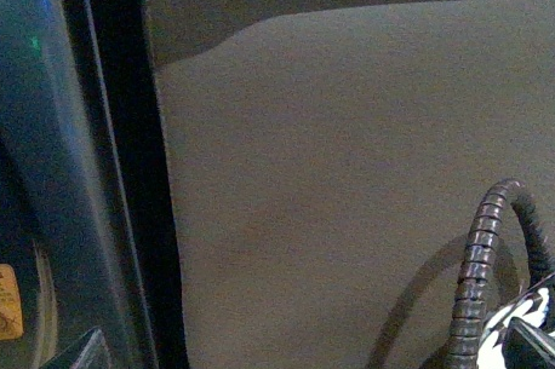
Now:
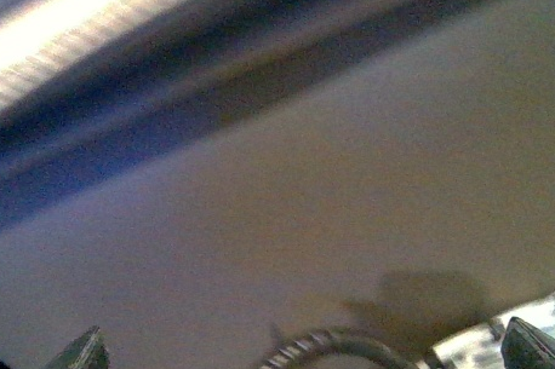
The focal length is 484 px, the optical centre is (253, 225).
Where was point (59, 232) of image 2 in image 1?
[348, 30]
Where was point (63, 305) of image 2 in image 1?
[288, 109]
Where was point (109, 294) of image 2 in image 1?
[337, 114]
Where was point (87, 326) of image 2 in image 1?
[291, 142]
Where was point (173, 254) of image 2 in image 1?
[419, 95]
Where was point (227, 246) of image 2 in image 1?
[463, 105]
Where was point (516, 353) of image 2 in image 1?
on the gripper
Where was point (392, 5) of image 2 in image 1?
out of view
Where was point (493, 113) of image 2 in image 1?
out of view
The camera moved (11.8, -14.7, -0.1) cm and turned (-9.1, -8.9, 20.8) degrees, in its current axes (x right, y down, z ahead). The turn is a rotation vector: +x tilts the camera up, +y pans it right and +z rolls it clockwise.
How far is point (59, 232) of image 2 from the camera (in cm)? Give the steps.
Match in image 1: (348, 30)
Lens distortion: small
Corrected for the turn = (348, 30) rotated by (9.1, 8.9, -20.8) degrees = (338, -112)
Shift in y = -112 - 232 = -344 px
Pixels from centre = -112 - 225 = -337 px
Depth = (focal length · move down - pixels from centre · move ahead) / shift = (484 · (-14.7) - (-337) · (-0.1)) / (-344) = (-7114.8 - 33.7) / (-344) = -7148.5 / (-344) = 20.8 cm
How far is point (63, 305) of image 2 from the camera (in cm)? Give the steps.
Match in image 1: (288, 109)
Lens distortion: small
Corrected for the turn = (288, 109) rotated by (9.1, 8.9, -20.8) degrees = (306, 3)
Shift in y = 3 - 305 = -302 px
Pixels from centre = 3 - 225 = -222 px
Depth = (focal length · move down - pixels from centre · move ahead) / shift = (484 · (-14.7) - (-222) · (-0.1)) / (-302) = (-7114.8 - 22.2) / (-302) = -7137 / (-302) = 23.6 cm
